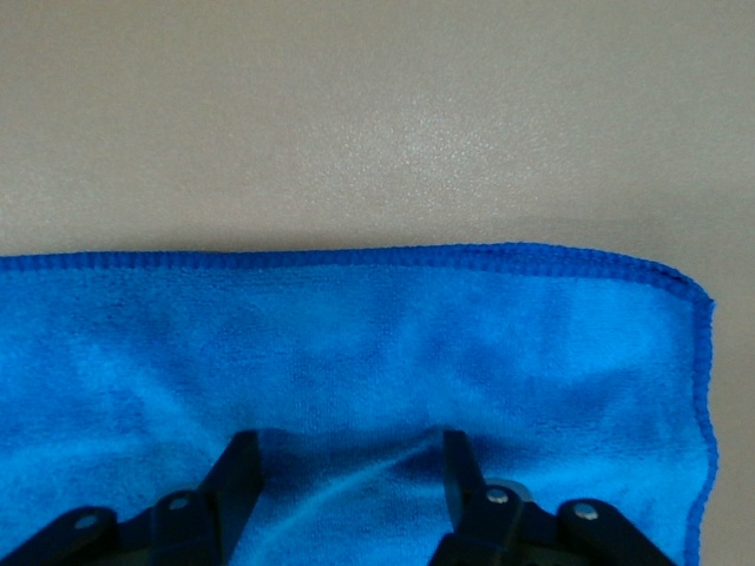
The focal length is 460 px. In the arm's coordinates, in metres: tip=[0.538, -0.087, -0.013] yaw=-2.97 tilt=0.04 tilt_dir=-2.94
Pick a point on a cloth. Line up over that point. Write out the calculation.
Cloth: pixel (354, 341)
Spot straight below the gripper: (350, 450)
Error right in the picture ~ 0.002 m
Error up in the picture ~ 0.043 m
Picture right, in the arm's axes = (cos(yaw), sin(yaw)) = (cos(-2.97), sin(-2.97)) = (-0.985, -0.171)
Picture up, in the arm's axes = (-sin(yaw), cos(yaw)) = (0.171, -0.985)
Move = error right * picture right + error up * picture up = 0.002 * (-0.985, -0.171) + 0.043 * (0.171, -0.985) = (0.005, -0.043) m
New position = tip + move = (0.538, -0.087) + (0.005, -0.043) = (0.543, -0.130) m
Distance to move = sqrt(0.005**2 + (-0.043)**2) = 0.043 m
Lined up already (within 0.02 m)? 0.043 >= 0.02, so no
